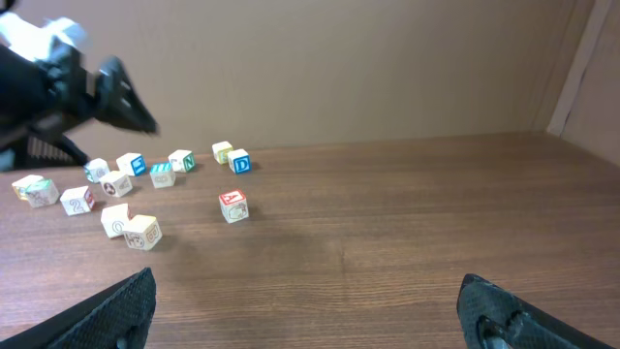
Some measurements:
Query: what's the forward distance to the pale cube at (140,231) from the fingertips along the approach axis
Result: Estimated 0.24 meters.
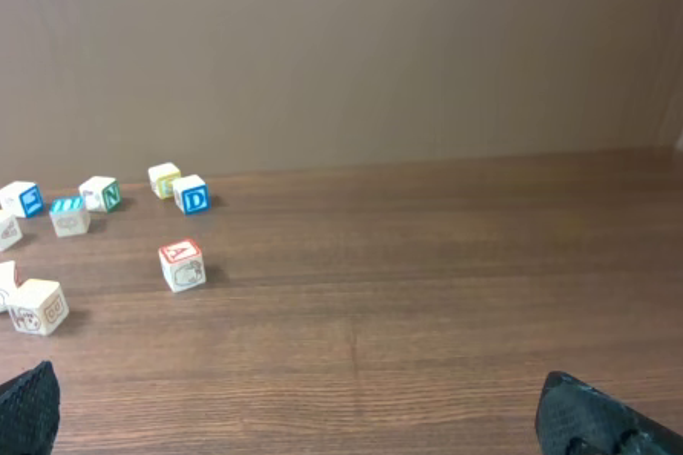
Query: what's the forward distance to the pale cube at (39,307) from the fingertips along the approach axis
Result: Estimated 0.24 meters.
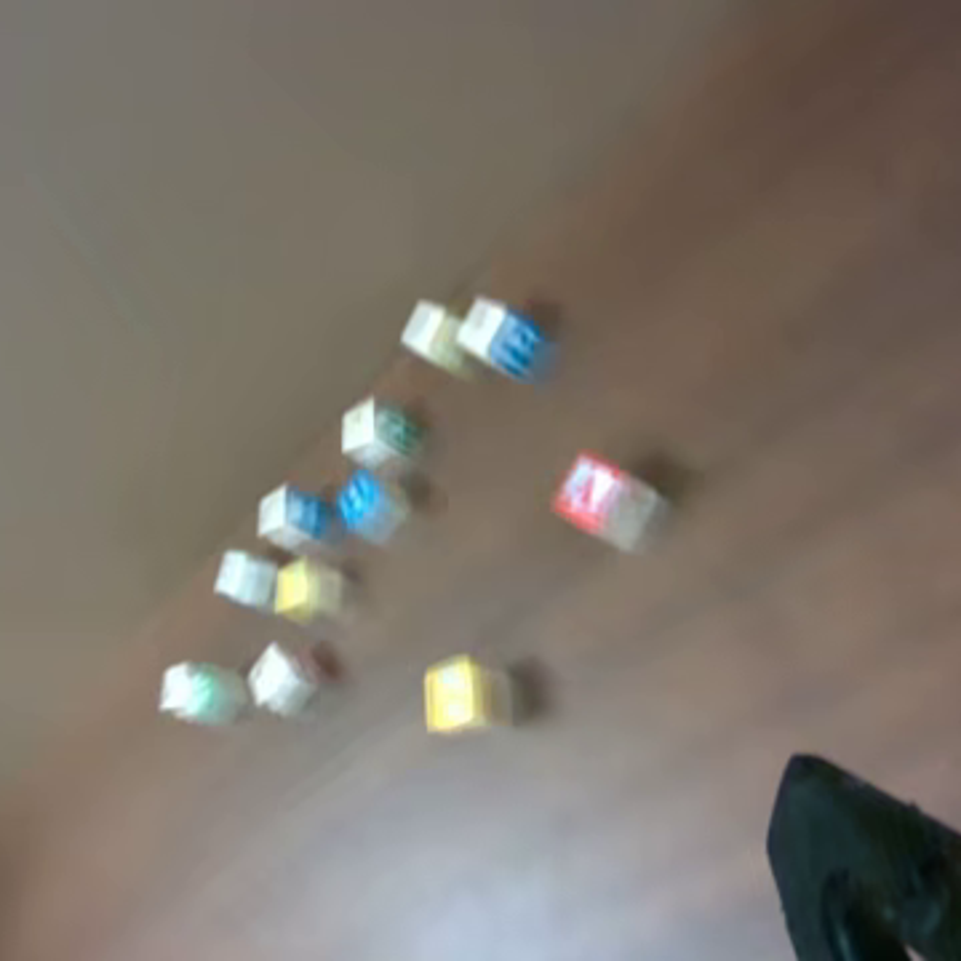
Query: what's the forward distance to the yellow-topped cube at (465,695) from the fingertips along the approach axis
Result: Estimated 0.26 meters.
